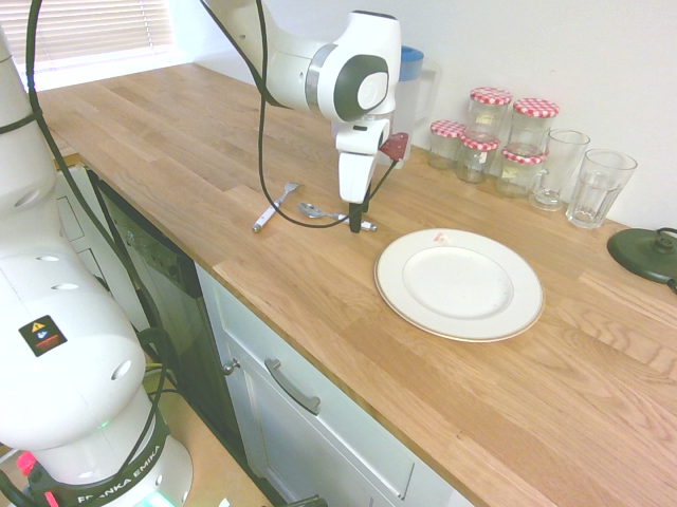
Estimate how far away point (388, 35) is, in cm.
56.2
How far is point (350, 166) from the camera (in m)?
0.623
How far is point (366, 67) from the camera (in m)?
0.522
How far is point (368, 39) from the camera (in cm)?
54.2
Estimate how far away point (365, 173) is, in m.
0.623
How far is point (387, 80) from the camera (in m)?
0.570
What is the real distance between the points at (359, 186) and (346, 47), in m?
0.193
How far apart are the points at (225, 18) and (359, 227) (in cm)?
38.9
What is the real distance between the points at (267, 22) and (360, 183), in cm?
24.5
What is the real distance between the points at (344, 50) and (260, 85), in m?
0.131
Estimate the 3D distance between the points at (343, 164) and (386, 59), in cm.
15.4
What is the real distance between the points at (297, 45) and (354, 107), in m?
0.113
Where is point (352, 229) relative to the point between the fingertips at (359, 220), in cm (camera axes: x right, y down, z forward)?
-1.3, 2.0, -4.2
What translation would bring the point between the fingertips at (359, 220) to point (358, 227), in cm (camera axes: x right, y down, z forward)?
-0.4, 1.7, -4.9
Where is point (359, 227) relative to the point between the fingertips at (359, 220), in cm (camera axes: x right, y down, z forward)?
-0.2, 1.7, -5.0
